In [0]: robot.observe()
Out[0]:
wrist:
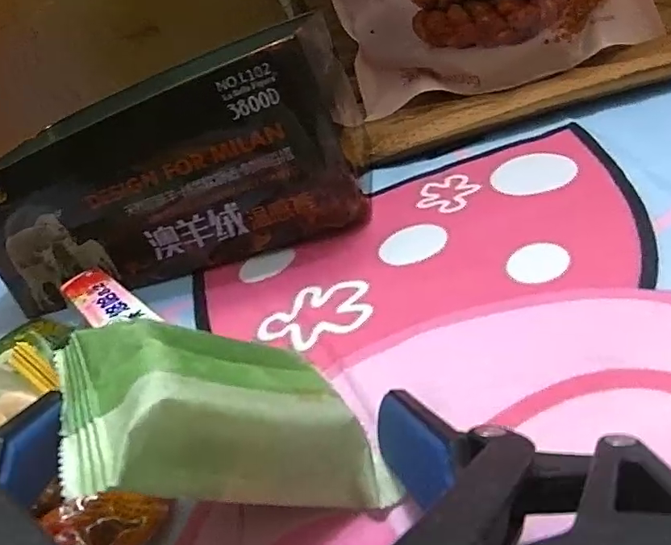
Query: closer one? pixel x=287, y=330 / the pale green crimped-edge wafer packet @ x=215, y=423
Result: pale green crimped-edge wafer packet @ x=215, y=423
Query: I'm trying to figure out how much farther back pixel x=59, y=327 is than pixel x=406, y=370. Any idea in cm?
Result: 9.1
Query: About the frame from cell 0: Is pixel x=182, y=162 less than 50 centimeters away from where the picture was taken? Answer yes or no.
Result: Yes.
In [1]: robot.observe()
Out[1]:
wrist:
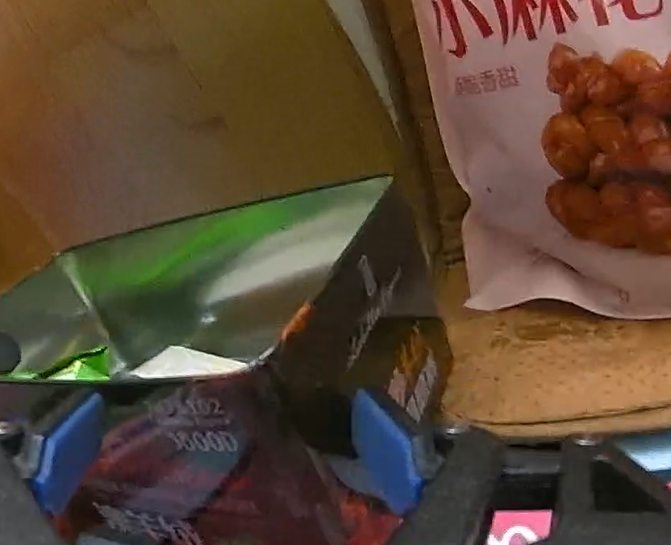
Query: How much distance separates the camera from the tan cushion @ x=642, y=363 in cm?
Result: 19.4
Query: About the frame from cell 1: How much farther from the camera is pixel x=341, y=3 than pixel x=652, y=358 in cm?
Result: 9.2
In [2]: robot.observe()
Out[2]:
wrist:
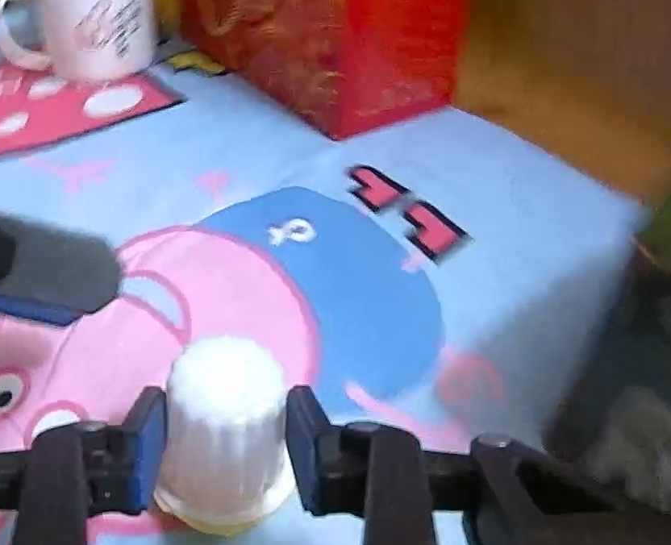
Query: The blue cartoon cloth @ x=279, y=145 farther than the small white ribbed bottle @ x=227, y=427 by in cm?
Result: 19.5
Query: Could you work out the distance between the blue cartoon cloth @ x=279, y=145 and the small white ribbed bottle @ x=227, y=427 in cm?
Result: 22.0
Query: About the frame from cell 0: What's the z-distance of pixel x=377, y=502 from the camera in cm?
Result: 12.5
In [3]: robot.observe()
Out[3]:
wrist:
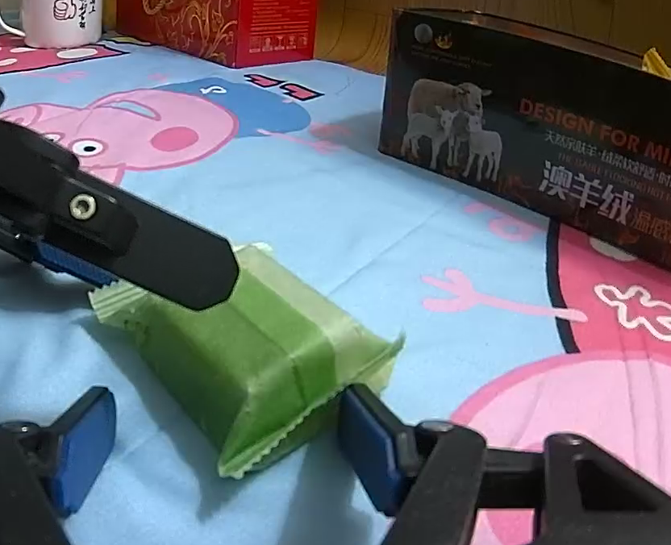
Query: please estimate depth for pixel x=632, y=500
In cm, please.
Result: 7.6
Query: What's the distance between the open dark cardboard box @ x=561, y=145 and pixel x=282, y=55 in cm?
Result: 31.3
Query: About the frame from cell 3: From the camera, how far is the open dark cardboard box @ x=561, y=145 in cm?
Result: 27.3
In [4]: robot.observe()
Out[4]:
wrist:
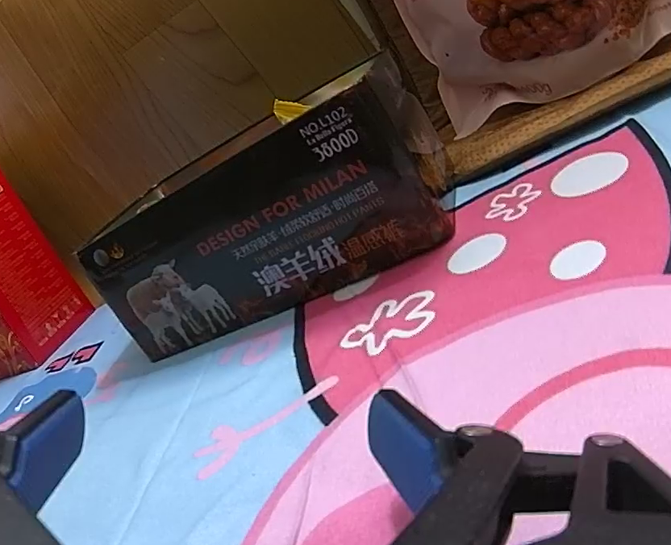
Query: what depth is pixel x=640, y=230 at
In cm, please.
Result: 20.2
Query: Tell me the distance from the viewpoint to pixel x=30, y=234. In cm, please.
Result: 51.7
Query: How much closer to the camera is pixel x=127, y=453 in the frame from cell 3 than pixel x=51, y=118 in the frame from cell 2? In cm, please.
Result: 19.4
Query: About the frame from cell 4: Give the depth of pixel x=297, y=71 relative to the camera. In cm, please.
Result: 46.8
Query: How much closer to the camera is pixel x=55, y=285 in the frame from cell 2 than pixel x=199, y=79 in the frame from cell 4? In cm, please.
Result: 35.8
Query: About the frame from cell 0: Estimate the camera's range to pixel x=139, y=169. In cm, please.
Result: 25.3
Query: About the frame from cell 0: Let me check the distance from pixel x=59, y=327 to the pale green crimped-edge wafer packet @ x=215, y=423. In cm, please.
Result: 20.0
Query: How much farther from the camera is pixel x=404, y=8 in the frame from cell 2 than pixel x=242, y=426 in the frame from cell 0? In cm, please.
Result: 19.4
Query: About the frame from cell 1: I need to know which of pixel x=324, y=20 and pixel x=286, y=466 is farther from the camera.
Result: pixel x=324, y=20
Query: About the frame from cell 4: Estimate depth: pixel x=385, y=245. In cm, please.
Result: 28.7
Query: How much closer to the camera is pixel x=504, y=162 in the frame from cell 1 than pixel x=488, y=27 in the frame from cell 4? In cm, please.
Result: 11.8
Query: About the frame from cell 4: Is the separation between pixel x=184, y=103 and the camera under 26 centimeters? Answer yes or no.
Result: No.
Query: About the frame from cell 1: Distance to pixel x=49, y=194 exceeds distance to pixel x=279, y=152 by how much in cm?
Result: 5.2
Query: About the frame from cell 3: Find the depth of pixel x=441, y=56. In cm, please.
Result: 29.4
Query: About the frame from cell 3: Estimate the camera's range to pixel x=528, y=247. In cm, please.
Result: 25.9
